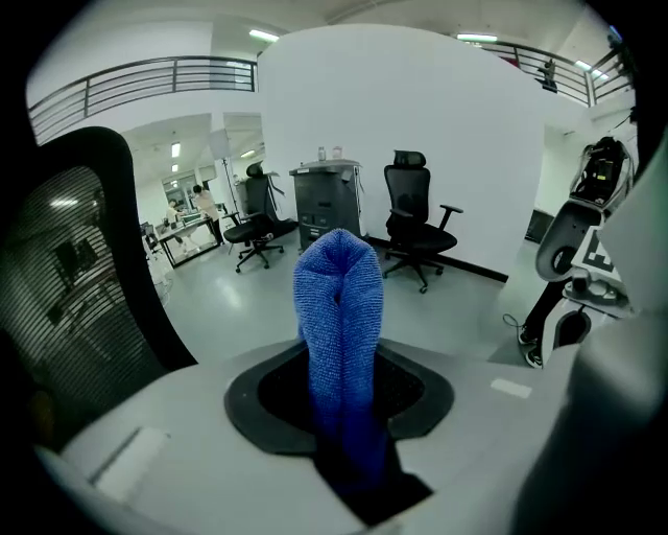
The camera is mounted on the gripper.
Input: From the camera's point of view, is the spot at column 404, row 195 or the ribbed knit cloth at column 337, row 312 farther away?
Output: The farther one is the spot at column 404, row 195.
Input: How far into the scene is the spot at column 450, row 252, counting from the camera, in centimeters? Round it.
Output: Somewhere near 154 cm.
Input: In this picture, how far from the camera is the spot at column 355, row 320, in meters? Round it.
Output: About 0.08 m.
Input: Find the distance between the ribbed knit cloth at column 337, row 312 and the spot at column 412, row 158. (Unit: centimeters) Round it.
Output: About 170 cm.
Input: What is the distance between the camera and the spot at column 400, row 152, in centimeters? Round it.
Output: Depth: 122 cm.
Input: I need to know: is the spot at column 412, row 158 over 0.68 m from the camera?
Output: yes
